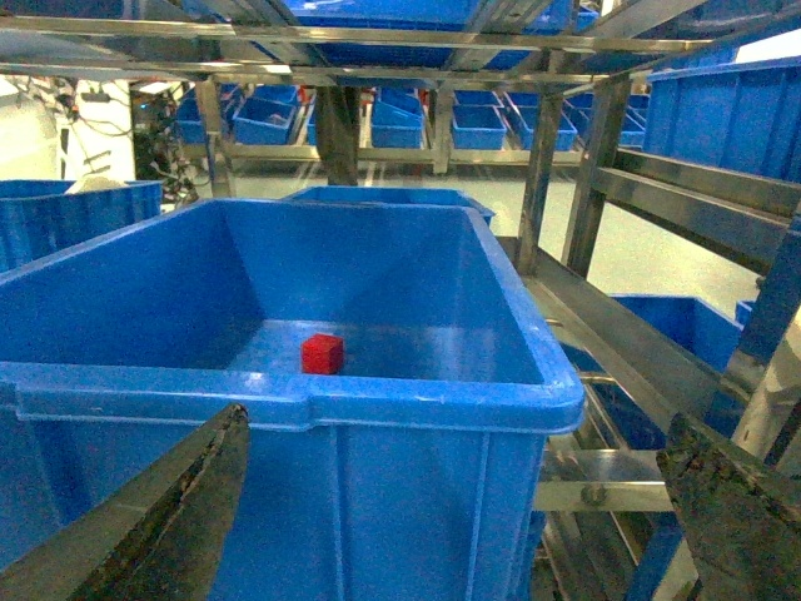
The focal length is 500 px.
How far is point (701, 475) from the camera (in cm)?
8.7
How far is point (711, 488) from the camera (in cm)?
8.5
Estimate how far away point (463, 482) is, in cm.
23.8
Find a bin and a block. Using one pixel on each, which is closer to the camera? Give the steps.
Bin: pixel (314, 398), depth ~ 20.7 cm
Block: pixel (322, 354), depth ~ 54.8 cm
Comparison: 20.7 < 54.8
Closer to the camera: bin
